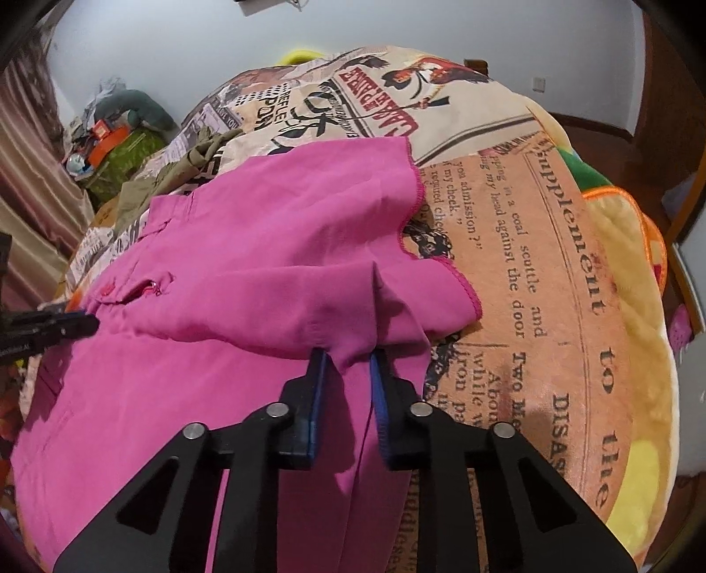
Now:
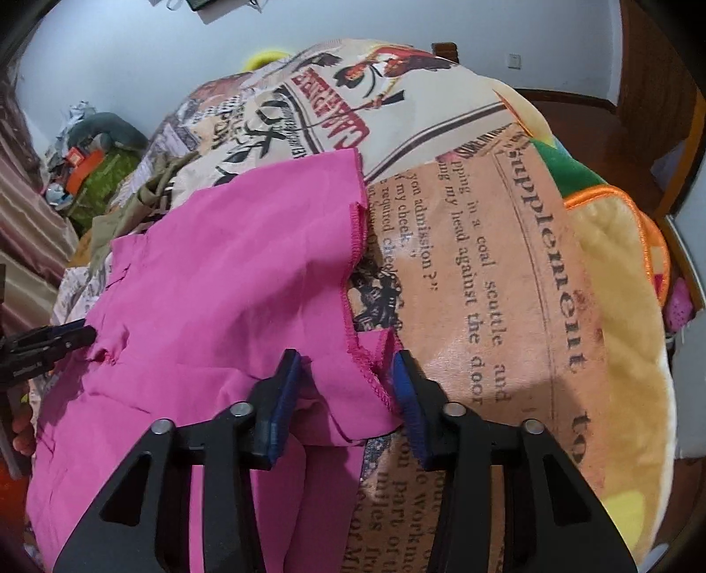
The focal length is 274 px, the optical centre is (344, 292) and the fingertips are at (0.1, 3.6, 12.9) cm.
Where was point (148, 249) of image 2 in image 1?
[194, 205]
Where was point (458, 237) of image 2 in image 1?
[497, 212]
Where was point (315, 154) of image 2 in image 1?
[370, 138]
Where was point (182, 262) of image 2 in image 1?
[232, 216]
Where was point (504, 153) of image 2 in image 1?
[533, 153]
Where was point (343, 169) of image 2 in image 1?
[398, 152]
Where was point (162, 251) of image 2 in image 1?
[209, 207]
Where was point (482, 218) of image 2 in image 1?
[516, 199]
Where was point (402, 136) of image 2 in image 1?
[448, 133]
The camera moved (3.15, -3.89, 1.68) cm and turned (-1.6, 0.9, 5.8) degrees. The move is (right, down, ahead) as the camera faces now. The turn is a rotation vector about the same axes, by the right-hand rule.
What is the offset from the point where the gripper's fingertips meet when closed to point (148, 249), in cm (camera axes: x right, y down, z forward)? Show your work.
Same point in image 1: (194, 205)
Lens distortion: too large to triangulate
Depth by eye ≈ 23.7 cm
Right of the camera ≈ -21.1 cm
Down from the camera ≈ -4.7 cm
From the fingertips = (right, down, depth) - fingertips = (-21.1, -4.7, 23.7) - (0.1, 3.6, 12.9) = (-21.2, -8.3, 10.8) cm
Is that point where the fingertips would close? no
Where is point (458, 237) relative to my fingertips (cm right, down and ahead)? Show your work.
Same point in image 1: (497, 212)
Lens distortion: too large to triangulate
Depth by eye ≈ 14.4 cm
Right of the camera ≈ 6.5 cm
Down from the camera ≈ -3.1 cm
From the fingertips = (right, down, depth) - fingertips = (6.5, -3.1, 14.4) - (0.1, 3.6, 12.9) = (6.4, -6.7, 1.5) cm
Is that point where the fingertips would close? no
